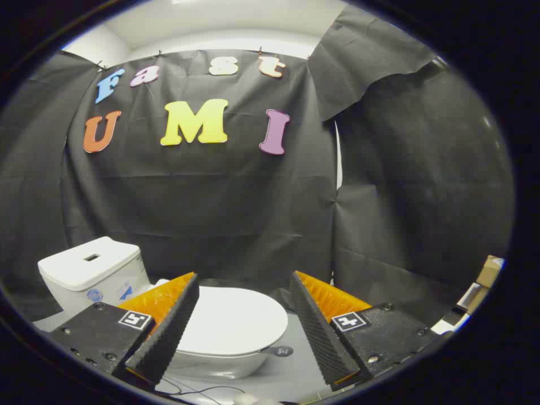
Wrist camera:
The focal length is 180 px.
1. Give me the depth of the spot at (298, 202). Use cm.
111.1
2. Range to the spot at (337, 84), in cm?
75.6
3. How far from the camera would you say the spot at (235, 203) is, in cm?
104.8
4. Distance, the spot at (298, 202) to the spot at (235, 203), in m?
0.382
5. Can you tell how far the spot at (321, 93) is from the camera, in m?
0.890
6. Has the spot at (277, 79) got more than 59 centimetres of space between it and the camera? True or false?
True
